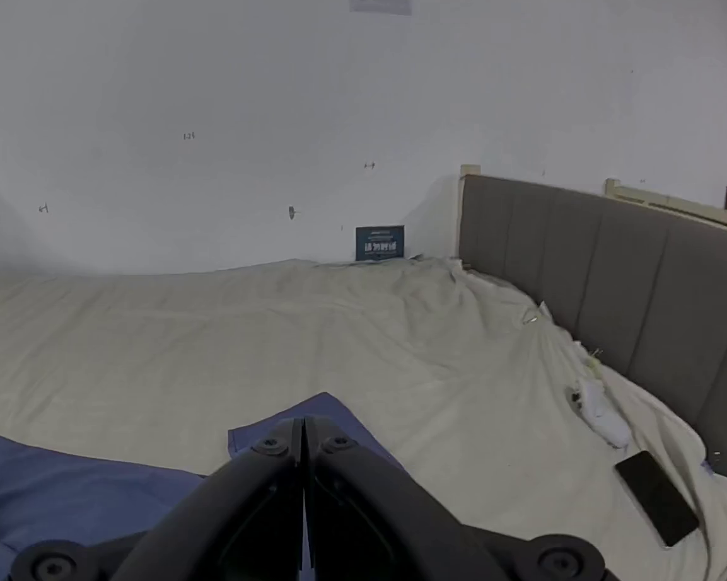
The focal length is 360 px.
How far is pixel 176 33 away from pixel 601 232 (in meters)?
1.33

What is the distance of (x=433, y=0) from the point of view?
3.288 feet

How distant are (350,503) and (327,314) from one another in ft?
2.40

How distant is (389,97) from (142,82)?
33.84 inches

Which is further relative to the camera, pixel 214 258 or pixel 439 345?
pixel 214 258

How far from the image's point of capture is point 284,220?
3.877 feet

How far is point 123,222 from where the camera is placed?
105.5cm

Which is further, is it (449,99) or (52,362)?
(449,99)

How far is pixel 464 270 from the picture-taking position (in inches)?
40.56

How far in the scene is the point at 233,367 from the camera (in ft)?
1.95

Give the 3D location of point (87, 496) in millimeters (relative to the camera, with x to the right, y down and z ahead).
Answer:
(-317, 260, 296)

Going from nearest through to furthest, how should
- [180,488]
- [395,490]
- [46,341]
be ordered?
[395,490], [180,488], [46,341]

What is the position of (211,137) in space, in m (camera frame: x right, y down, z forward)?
(-0.491, -0.507, 1.031)

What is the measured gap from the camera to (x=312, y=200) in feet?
3.86

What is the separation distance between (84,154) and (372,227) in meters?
1.09

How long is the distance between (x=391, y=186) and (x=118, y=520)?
118.3 cm

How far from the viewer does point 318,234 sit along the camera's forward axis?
4.009 ft

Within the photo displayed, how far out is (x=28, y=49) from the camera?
711 millimetres

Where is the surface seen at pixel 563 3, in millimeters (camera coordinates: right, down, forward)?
(933, -1197, 1070)

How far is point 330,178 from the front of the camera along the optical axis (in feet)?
3.82

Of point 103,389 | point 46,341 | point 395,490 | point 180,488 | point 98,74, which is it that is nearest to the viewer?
point 395,490

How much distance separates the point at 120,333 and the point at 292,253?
26.45 inches

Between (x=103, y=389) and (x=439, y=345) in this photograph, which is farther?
(x=439, y=345)
